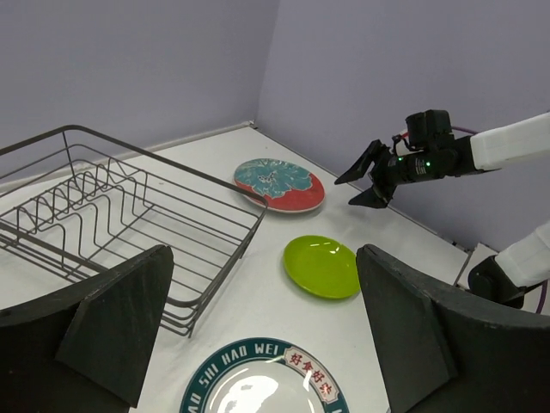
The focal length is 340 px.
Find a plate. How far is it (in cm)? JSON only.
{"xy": [256, 374], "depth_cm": 43.9}
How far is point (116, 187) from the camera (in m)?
0.669
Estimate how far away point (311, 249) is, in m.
0.654
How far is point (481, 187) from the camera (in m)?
0.762
